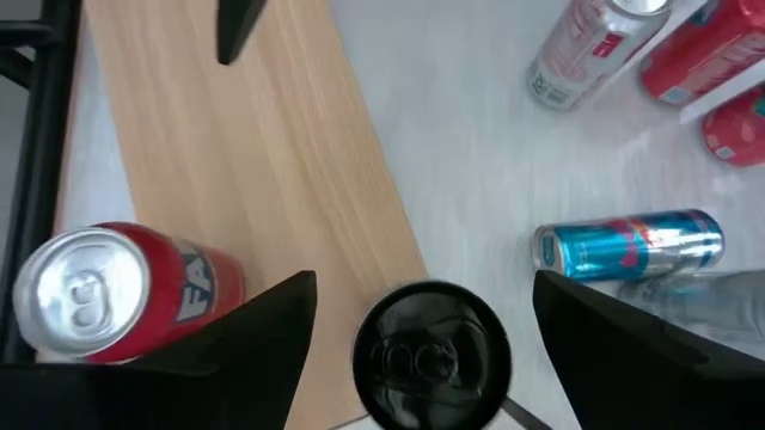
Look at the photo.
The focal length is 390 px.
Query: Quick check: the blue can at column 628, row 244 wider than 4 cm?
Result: yes
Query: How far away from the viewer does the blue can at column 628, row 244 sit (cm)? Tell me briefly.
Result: About 29.7 cm from the camera.
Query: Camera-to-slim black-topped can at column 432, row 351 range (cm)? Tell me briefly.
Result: Depth: 12.9 cm.
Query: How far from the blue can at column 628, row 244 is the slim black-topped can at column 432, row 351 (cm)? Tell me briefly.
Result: approx 24.1 cm
